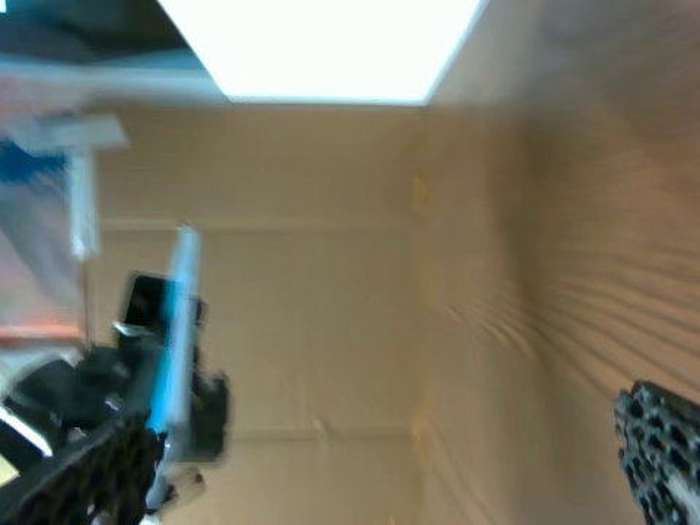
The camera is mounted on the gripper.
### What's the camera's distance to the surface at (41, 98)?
80.5 cm

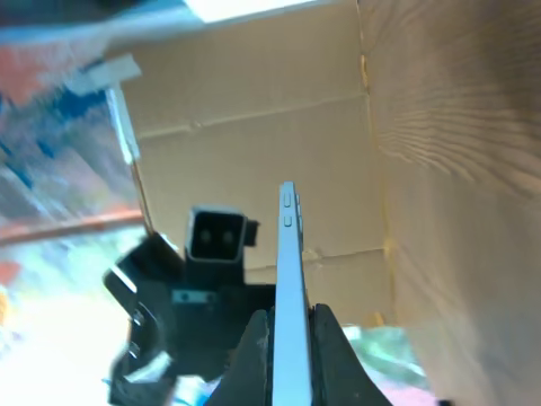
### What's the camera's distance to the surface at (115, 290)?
36.1 cm

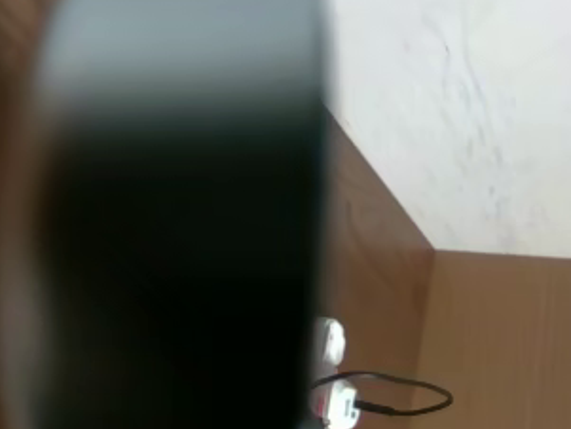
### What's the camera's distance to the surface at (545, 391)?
93.0 cm

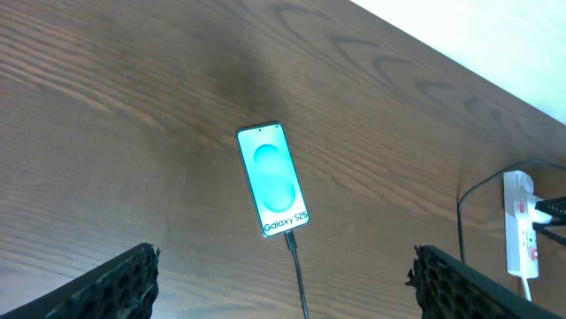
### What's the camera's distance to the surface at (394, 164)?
49.0 cm

